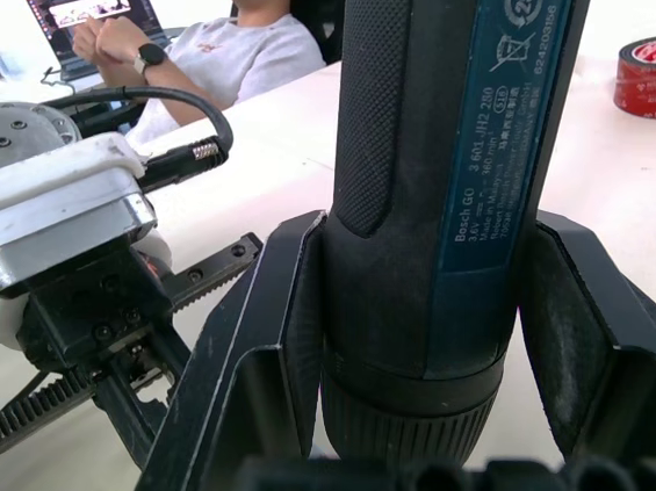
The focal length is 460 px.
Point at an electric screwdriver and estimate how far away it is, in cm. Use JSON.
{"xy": [460, 21], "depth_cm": 5.8}
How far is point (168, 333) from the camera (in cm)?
15.0
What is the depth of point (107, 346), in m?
0.136
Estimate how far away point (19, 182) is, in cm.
9.6
